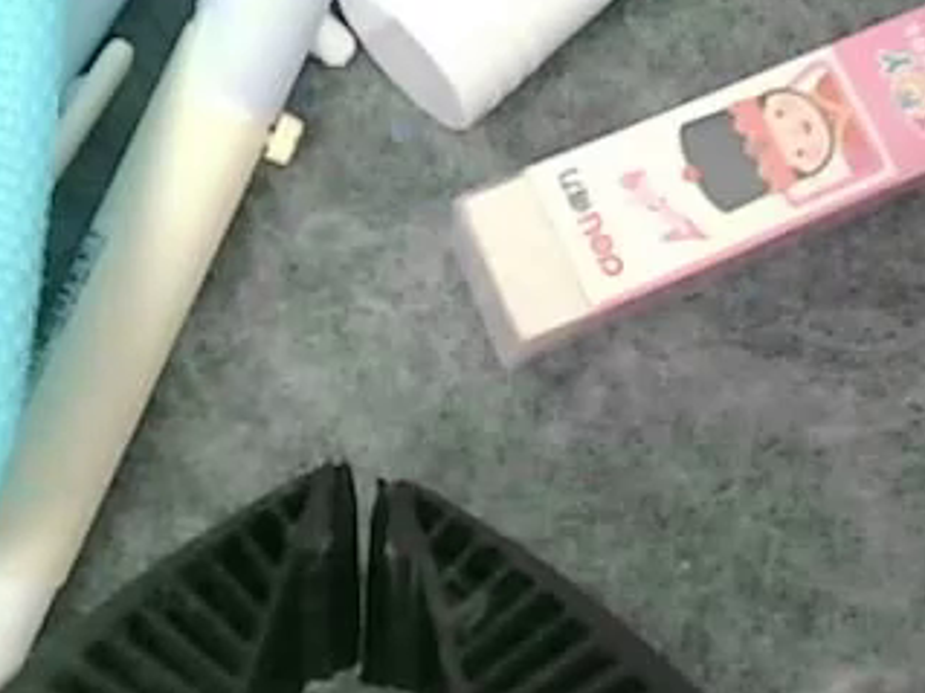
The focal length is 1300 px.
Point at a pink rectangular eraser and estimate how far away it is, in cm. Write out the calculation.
Location: (607, 224)
Opposite edges: (706, 96), (771, 242)
Size in pixels = √((771 − 706)² + (242 − 96)²) = 160 px
Actual size ≈ 1.6 cm
Distance from the camera = focal length × actual size ÷ size in pixels = 1300 × 1.6 ÷ 160 = 13.0 cm
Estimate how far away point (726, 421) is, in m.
0.139
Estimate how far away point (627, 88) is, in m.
0.143
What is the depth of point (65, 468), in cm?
12.8
